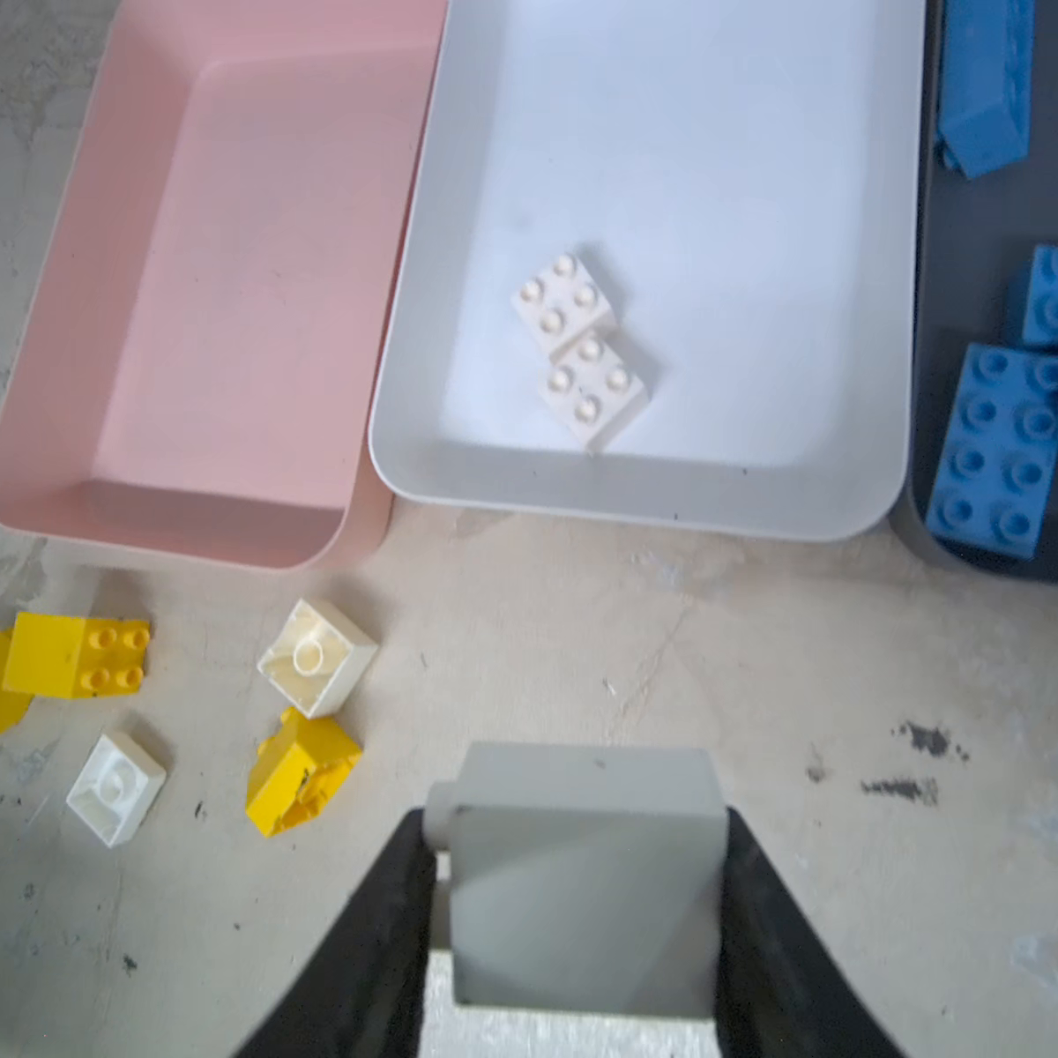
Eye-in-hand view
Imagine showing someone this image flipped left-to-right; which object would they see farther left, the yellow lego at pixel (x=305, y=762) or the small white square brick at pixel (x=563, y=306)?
the small white square brick
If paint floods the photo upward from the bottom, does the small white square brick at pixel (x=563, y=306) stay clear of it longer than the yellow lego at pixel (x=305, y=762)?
yes
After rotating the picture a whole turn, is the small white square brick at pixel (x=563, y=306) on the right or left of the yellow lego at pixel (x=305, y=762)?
right
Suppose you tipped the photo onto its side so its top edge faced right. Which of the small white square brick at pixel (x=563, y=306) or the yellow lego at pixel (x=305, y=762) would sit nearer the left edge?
the yellow lego
